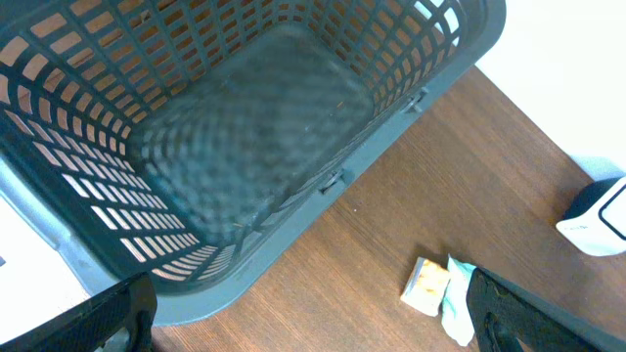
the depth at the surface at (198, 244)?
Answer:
It's 44.5 centimetres away.
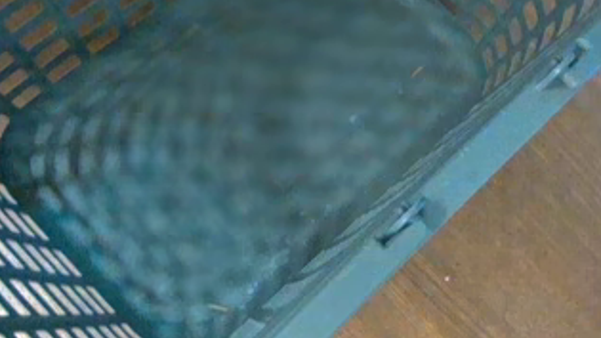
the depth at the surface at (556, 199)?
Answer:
It's 53.9 centimetres away.
